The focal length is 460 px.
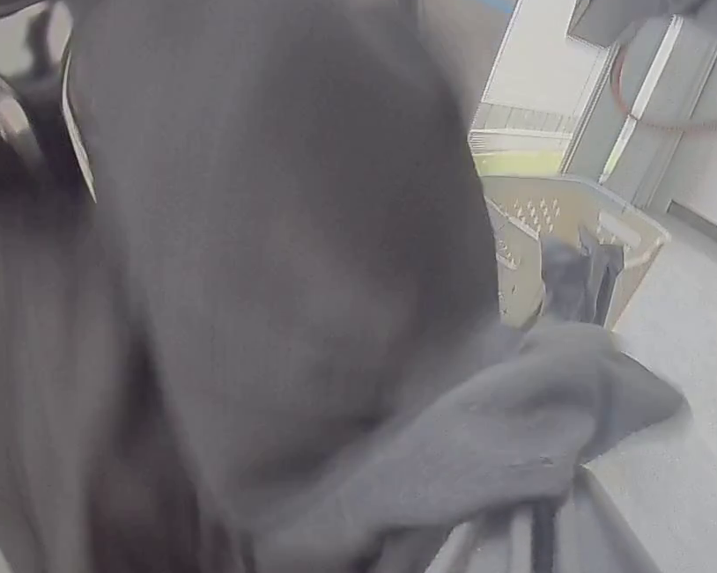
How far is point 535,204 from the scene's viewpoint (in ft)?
2.75

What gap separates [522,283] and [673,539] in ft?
1.61

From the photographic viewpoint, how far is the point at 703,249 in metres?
1.70

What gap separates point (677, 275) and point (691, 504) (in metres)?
1.06

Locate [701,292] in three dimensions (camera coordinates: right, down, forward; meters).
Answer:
(1.182, 0.056, 1.310)

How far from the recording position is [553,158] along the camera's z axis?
72.31 inches

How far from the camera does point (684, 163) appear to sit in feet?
5.99

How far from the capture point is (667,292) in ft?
4.15

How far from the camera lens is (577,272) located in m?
0.53

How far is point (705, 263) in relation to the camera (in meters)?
1.55

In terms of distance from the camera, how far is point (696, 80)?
60.98 inches

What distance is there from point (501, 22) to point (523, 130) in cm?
141.4

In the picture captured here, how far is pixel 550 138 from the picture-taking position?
1715 mm

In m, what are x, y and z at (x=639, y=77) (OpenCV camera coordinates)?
(1.108, -0.869, 1.507)

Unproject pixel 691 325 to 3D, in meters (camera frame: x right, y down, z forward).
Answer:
(0.968, 0.148, 1.123)
